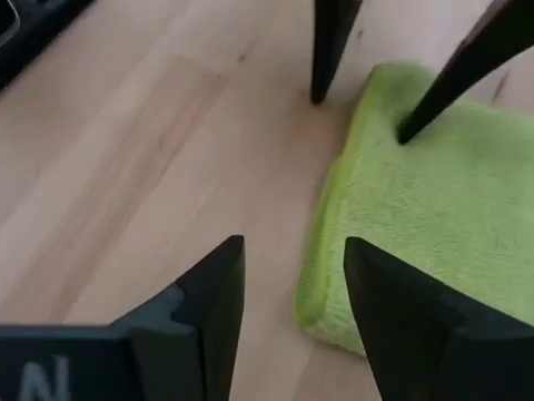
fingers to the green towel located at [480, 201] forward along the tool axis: 3.1 inches
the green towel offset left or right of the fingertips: 4.1 inches right
